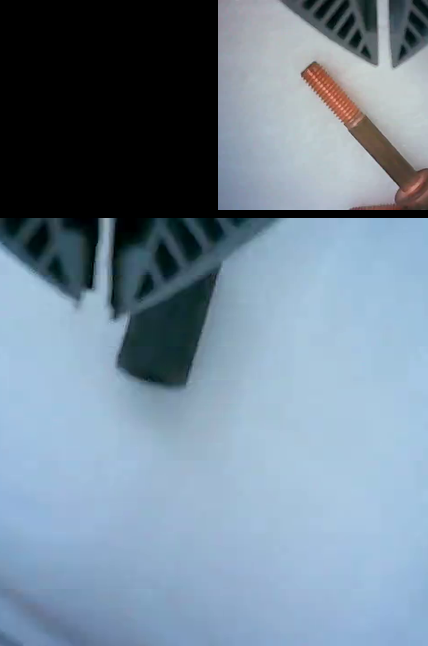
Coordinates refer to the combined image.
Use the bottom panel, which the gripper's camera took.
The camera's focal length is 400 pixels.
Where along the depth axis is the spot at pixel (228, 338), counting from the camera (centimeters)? About 24.6 cm.
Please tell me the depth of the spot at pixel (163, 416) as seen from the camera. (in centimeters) 24.6 cm.
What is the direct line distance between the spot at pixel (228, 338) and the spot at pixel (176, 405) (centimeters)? About 5.2 cm, straight-line.
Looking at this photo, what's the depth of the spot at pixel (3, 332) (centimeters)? Roughly 24.1 cm.
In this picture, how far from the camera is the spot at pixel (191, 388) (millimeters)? Looks like 246 mm.
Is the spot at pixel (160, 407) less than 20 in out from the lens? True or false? true
